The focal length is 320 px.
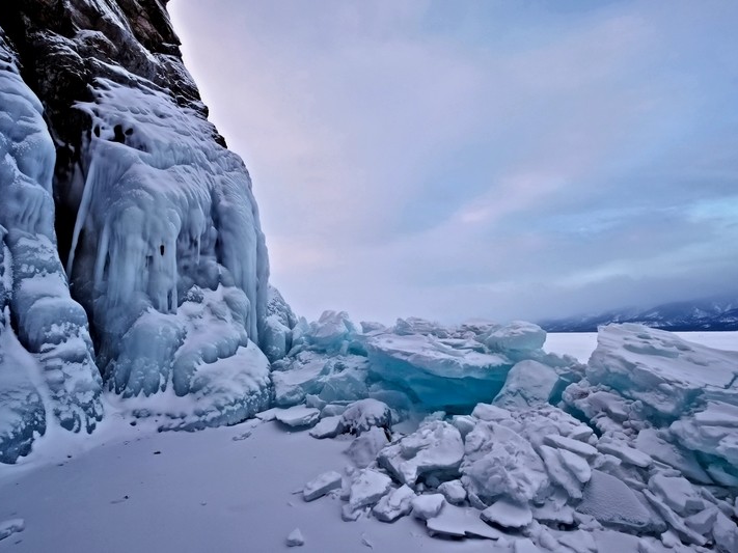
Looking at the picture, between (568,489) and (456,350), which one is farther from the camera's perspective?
(456,350)

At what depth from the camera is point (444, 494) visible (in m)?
4.13

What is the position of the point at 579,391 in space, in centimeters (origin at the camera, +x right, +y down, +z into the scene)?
(430, 235, 653)

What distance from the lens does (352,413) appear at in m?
6.58

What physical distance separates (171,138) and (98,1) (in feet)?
17.2

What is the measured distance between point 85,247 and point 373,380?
7.76 meters

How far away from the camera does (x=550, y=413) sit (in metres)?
5.72

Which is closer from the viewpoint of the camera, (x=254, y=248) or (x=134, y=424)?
(x=134, y=424)

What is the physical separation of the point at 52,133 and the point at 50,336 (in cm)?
583

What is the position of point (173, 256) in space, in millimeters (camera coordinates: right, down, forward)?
(-4709, -465, 7961)

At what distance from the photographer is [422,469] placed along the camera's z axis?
14.7 feet

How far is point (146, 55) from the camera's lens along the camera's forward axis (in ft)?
35.6

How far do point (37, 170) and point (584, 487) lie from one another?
10727 millimetres

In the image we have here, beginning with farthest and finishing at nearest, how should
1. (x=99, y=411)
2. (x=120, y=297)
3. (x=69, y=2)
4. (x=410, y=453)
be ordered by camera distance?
1. (x=69, y=2)
2. (x=120, y=297)
3. (x=99, y=411)
4. (x=410, y=453)

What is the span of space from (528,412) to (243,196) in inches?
398

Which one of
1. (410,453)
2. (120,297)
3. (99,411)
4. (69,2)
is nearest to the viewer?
(410,453)

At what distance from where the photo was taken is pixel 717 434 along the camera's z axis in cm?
394

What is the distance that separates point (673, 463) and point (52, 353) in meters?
9.74

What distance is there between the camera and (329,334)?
11608mm

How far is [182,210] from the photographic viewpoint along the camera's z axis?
27.7 feet

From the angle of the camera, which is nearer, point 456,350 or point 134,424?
point 134,424

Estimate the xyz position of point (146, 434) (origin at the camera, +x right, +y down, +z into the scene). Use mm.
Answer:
(-4148, 2969, 6161)

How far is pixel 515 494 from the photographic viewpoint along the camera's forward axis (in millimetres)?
3737
